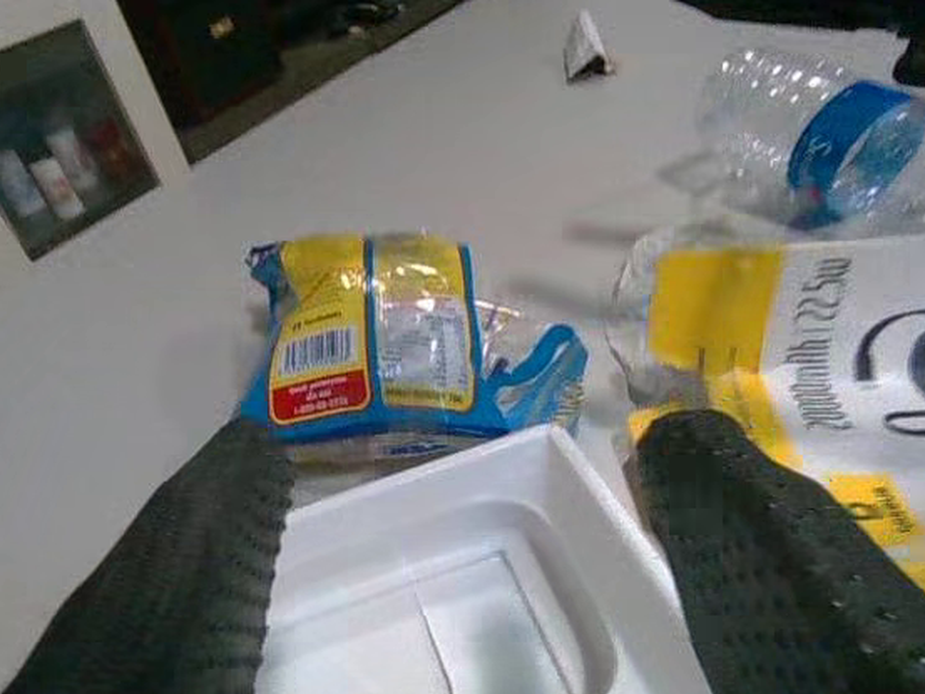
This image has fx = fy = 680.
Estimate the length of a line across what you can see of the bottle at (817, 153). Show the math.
True size ≈ 8.1 cm
Edges: (817, 56), (817, 224)
Size in the image = 224 - 56 = 168 px
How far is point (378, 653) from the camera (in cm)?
19.4
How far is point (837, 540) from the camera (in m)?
0.066
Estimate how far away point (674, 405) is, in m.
0.224
